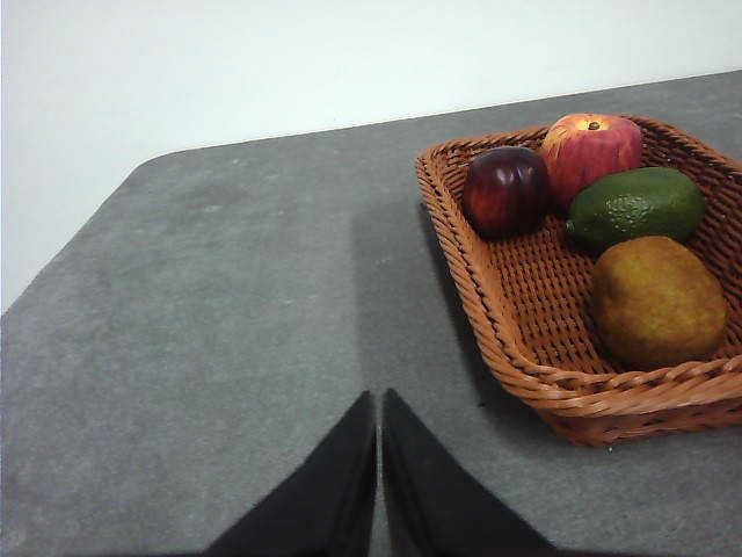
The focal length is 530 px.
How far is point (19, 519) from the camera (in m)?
0.245
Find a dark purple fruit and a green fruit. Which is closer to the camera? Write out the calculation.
Dark purple fruit: pixel (507, 192), depth ≈ 35.5 cm
Green fruit: pixel (637, 205), depth ≈ 31.8 cm
Depths: 31.8 < 35.5
Closer: green fruit
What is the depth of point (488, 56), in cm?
67.4
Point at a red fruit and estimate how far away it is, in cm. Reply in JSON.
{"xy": [591, 152], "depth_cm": 35.5}
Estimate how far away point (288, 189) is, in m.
0.547
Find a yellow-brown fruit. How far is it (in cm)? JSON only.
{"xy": [657, 302], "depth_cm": 24.0}
